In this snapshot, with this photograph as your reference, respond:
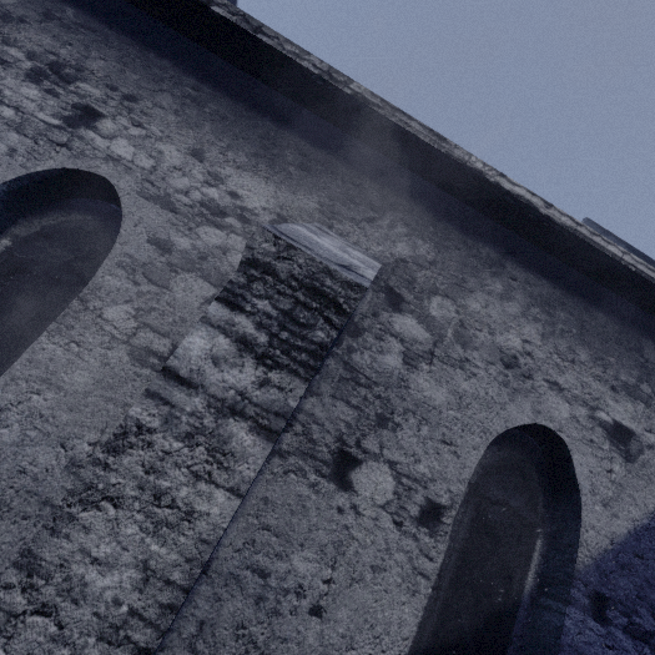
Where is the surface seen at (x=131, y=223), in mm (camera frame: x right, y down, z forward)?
(-1573, -830, 3331)

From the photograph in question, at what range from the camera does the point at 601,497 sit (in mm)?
3142

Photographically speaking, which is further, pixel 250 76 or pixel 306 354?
pixel 250 76

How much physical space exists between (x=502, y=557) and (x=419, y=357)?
5.82 feet

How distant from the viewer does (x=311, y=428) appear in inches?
116

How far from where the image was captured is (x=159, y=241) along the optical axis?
10.9 ft

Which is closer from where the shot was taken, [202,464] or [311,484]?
[202,464]

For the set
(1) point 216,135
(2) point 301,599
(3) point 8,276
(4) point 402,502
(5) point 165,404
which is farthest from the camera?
(1) point 216,135

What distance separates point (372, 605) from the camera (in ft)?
8.42

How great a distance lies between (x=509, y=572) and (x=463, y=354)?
1808 mm

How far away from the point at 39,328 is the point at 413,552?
10.9 ft

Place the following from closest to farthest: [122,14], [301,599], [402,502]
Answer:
[301,599]
[402,502]
[122,14]

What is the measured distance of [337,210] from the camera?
3.77 metres

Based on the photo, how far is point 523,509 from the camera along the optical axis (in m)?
3.33

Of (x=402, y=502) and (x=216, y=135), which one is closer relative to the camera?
(x=402, y=502)

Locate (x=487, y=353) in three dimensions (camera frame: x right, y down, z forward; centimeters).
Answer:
(142, 23, 347)

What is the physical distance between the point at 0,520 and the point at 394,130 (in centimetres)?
416

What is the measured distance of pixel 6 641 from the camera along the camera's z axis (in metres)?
1.38

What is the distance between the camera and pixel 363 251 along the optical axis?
3463 mm

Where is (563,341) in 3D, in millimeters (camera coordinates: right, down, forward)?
(2228, 132, 3671)

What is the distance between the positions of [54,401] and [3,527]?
771mm

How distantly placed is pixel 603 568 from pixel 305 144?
4471mm

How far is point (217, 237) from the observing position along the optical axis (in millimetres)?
3426
